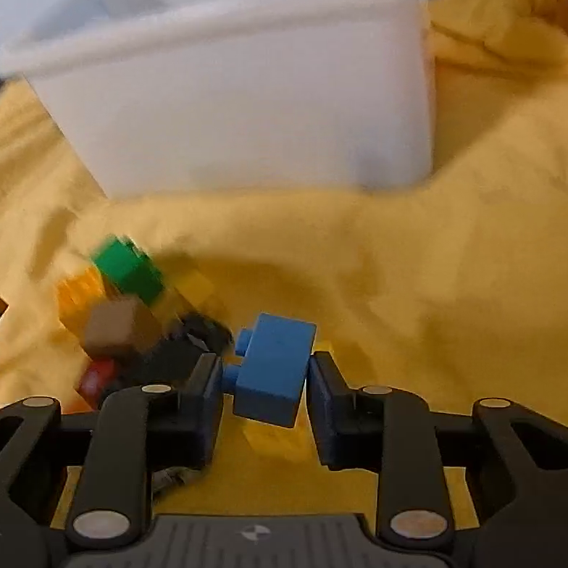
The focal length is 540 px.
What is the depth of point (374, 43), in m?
0.240
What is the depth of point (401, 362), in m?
0.223
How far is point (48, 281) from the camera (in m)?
0.327
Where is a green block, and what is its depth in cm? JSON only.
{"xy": [119, 259], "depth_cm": 28.7}
